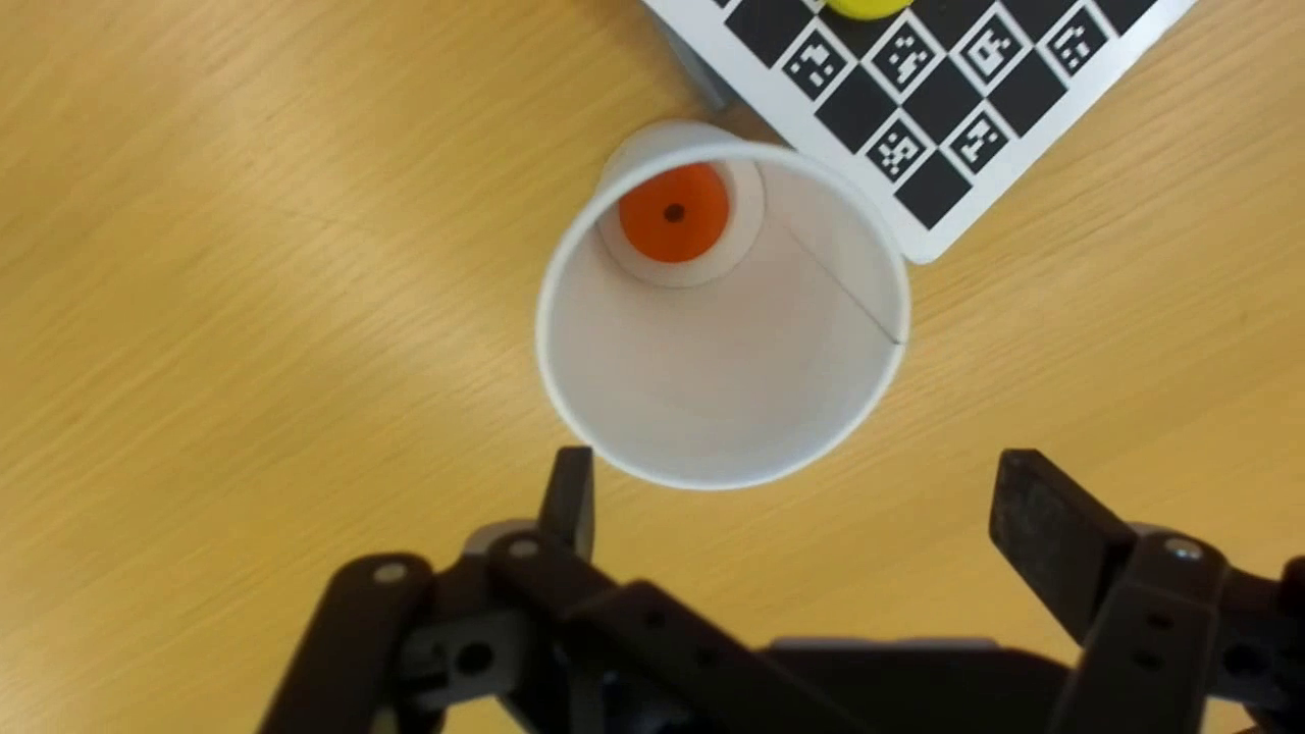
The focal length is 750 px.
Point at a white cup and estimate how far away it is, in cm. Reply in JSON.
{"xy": [725, 398], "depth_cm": 22.0}
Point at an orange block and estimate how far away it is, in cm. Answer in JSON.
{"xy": [655, 226], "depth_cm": 26.6}
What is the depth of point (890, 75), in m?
0.235
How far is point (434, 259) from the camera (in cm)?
27.5
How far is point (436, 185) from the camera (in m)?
0.261
